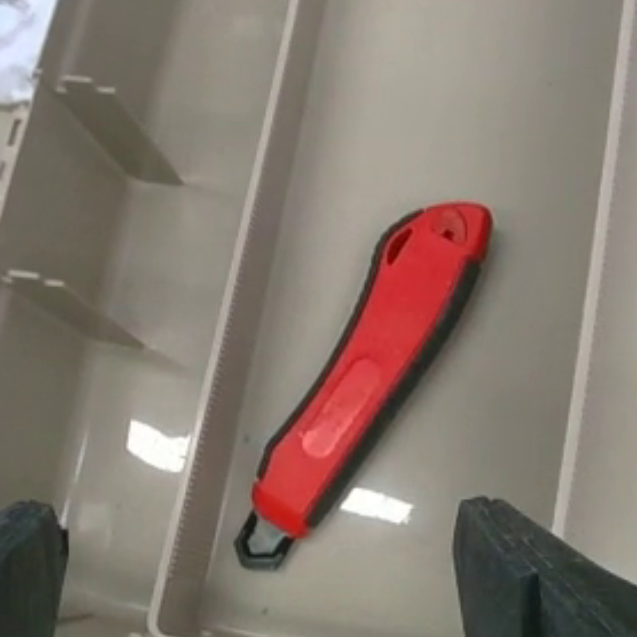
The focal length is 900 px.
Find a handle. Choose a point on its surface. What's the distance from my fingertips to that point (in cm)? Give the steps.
Where the fingertips would meet: pixel (258, 520), depth ≈ 14.9 cm
Handle: pixel (434, 248), depth ≈ 33.4 cm
Forward = object depth − fingertip depth = 33.4 − 14.9 = 18.5 cm
Right of the fingertips ≈ 5.8 cm
Down from the fingertips ≈ -7.6 cm
Straight-line distance = √(forward² + right² + down²) = √(18.5² + 5.8² + (-7.6)²) = 20.8 cm
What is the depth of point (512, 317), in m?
0.342
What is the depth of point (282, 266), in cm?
36.5
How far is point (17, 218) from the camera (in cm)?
43.3
